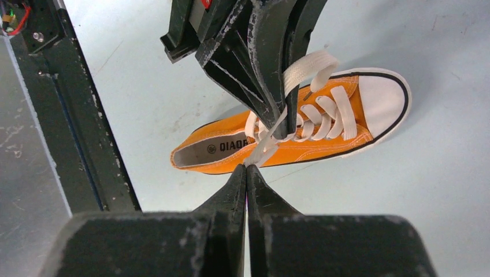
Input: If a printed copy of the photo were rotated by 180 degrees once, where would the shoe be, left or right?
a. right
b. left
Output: b
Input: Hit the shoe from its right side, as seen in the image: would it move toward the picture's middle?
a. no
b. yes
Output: b
